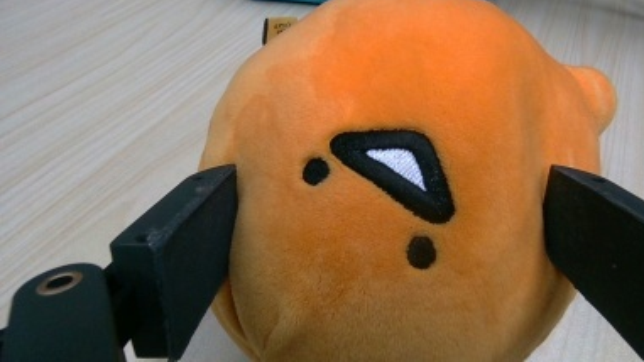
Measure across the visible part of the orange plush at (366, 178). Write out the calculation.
True size: about 8.4 cm
Edge pixels: (207, 143), (542, 217)
Apparent size = sqrt((542 - 207)^2 + (217 - 143)^2) = 343 px
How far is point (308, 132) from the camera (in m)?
0.079
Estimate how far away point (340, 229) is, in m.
0.076
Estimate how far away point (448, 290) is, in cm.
7.4
